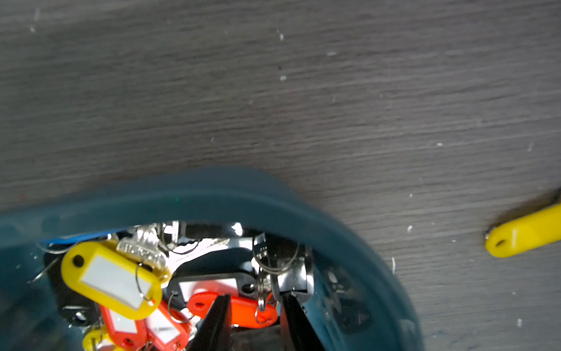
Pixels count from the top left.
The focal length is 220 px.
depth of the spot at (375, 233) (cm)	11.6
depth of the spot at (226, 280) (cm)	10.7
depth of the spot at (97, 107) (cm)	9.0
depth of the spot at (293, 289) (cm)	11.0
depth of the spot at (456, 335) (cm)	14.1
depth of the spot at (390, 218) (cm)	11.4
